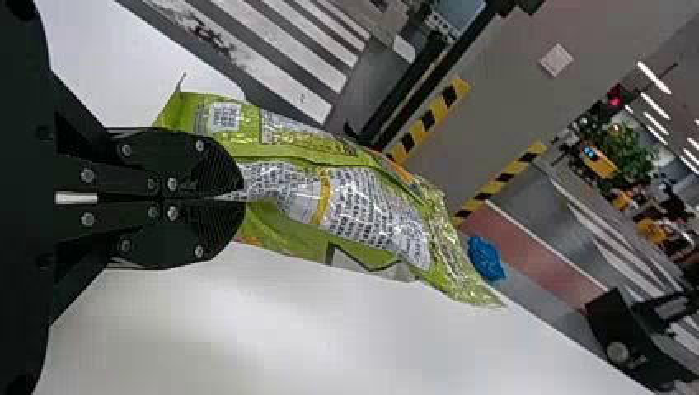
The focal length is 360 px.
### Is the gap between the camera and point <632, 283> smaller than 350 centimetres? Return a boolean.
false

